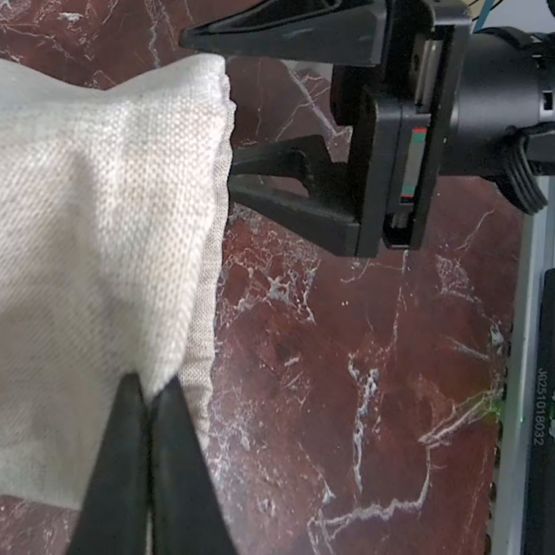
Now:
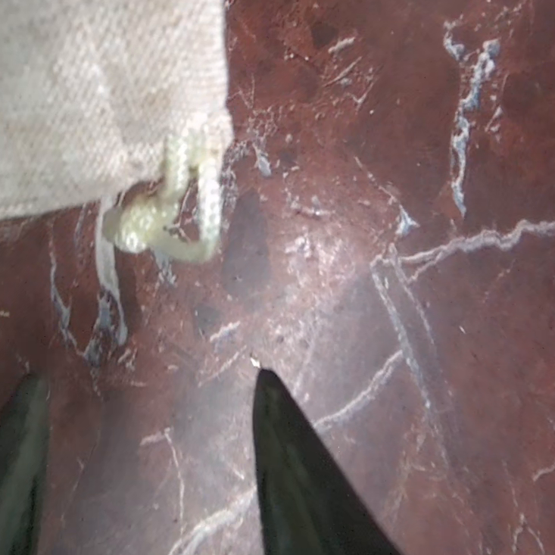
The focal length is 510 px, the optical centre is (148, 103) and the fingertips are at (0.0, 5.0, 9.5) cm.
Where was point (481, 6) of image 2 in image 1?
[368, 345]
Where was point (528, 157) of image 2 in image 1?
[396, 453]
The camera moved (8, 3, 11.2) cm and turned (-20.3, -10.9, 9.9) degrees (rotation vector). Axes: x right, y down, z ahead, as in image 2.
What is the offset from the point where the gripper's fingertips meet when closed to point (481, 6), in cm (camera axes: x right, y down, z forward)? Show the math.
Same point in image 1: (368, 345)
Lens distortion: small, but non-square pixels can throw off triangulation
Depth by eye: about 17.7 cm
Right of the camera: about 11.6 cm
Down from the camera: about -3.2 cm
From the fingertips = (right, down, depth) - fingertips = (11.6, -3.2, 17.7) - (0.0, 5.0, 9.5) = (11.6, -8.2, 8.2) cm
Between the fingers? no
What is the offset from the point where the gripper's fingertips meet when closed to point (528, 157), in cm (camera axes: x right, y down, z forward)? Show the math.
Same point in image 1: (396, 453)
Lens distortion: small, but non-square pixels can throw off triangulation
Depth by eye: about 16.9 cm
Right of the camera = (x - centre x) * depth / focal length = (528 - 148) * 16.9 / 510 = 12.6 cm
Down from the camera = (y - centre y) * depth / focal length = (157 - 103) * 16.9 / 510 = 1.8 cm
From the fingertips = (right, down, depth) - fingertips = (12.6, 1.8, 16.9) - (0.0, 5.0, 9.5) = (12.6, -3.2, 7.4) cm
Between the fingers? no
